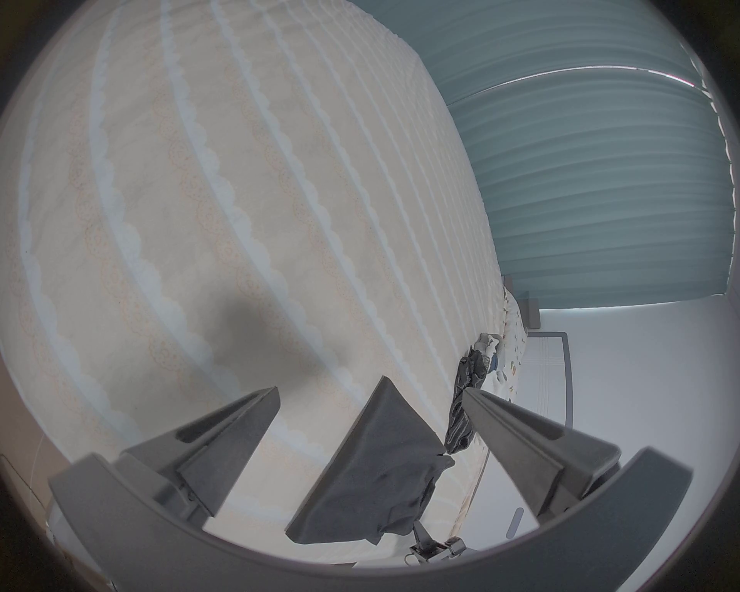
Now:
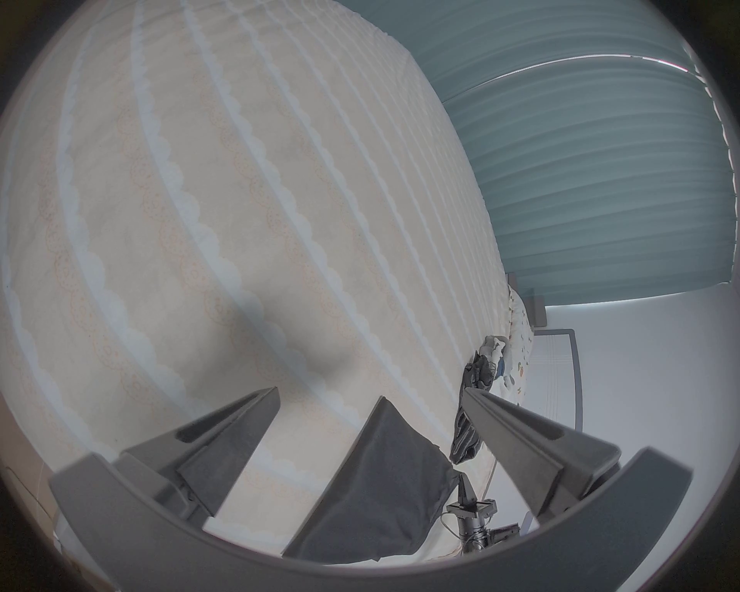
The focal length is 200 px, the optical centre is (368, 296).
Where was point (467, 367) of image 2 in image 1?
[462, 360]
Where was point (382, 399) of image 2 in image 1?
[384, 379]
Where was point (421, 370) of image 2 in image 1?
[420, 357]
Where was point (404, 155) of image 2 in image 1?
[411, 156]
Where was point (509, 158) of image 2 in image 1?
[510, 163]
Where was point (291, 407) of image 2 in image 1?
[307, 380]
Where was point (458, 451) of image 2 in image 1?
[452, 441]
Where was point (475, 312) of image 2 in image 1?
[471, 309]
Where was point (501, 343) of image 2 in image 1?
[495, 340]
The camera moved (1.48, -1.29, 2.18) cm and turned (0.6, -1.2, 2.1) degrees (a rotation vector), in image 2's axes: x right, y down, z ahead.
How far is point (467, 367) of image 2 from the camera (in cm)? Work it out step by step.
Match in image 1: (462, 360)
Lens distortion: too large to triangulate
Estimated depth ≈ 43.3 cm
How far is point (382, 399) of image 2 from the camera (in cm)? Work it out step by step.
Match in image 1: (384, 379)
Lens distortion: too large to triangulate
Estimated depth ≈ 21.5 cm
